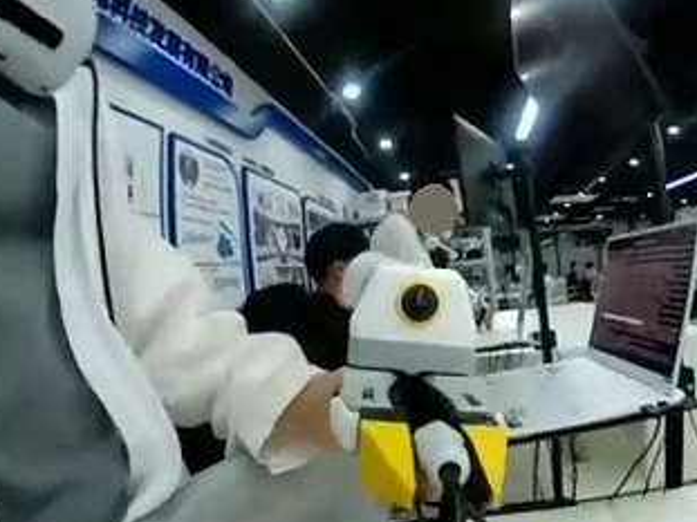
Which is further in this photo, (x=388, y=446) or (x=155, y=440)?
(x=155, y=440)

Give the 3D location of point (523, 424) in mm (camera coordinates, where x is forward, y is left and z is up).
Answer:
(546, -218, -208)

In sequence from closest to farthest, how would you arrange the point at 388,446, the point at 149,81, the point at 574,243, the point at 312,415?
the point at 388,446, the point at 312,415, the point at 149,81, the point at 574,243

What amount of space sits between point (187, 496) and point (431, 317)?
0.671 feet

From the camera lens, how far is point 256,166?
3027 millimetres

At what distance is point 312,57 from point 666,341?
10.551ft

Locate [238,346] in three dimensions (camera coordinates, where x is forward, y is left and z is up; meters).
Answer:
(0.405, 0.099, -0.070)

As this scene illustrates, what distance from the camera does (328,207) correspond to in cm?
424.0

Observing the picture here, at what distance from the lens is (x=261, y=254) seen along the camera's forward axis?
2.955 meters

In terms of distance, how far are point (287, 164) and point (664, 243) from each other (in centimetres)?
315.3

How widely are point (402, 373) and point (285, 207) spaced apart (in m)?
3.198

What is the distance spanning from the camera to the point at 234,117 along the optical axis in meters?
2.726

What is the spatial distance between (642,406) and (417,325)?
1.366 feet

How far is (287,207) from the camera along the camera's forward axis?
343.1cm

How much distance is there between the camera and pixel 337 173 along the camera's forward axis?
15.113 ft

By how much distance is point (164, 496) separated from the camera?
0.260 meters

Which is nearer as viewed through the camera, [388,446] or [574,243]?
[388,446]

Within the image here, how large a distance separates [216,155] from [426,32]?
64.24 inches

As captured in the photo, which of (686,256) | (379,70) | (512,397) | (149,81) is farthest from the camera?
(379,70)

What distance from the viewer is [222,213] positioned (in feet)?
8.468

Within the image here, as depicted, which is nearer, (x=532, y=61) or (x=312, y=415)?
(x=312, y=415)

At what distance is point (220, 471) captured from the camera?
0.323 m

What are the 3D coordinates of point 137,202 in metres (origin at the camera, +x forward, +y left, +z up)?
(1.899, 0.922, 0.276)
